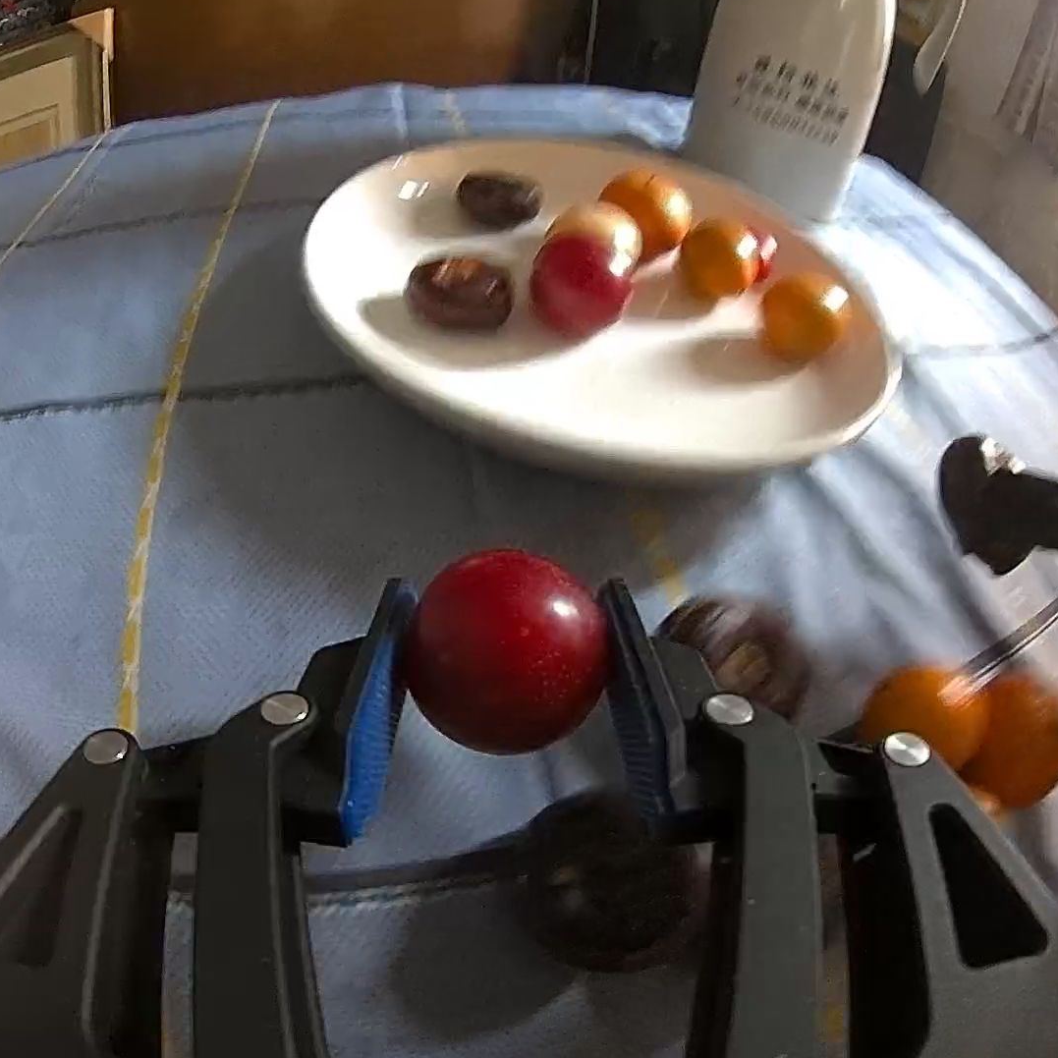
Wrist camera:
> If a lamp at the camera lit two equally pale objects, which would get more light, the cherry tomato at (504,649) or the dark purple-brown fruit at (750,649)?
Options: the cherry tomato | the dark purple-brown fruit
the cherry tomato
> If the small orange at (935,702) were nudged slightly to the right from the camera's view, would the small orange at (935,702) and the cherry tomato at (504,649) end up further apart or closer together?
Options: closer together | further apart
further apart
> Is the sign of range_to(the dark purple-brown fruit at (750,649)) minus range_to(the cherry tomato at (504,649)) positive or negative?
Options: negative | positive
positive
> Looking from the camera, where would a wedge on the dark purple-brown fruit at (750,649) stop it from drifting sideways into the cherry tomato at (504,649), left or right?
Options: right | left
left
